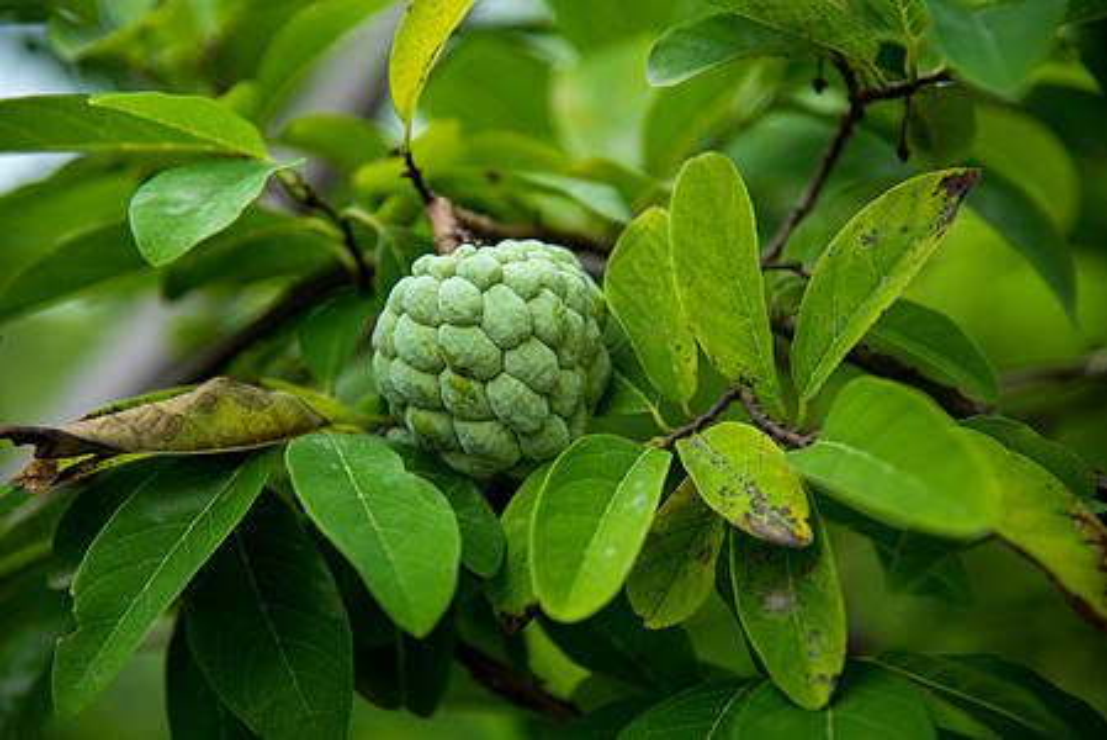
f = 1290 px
[INFO] true width of the sugar apple fruit @ x=494, y=353: 0.07 metres
[INFO] distance from camera to the wilted leaf @ x=871, y=270: 0.37 metres
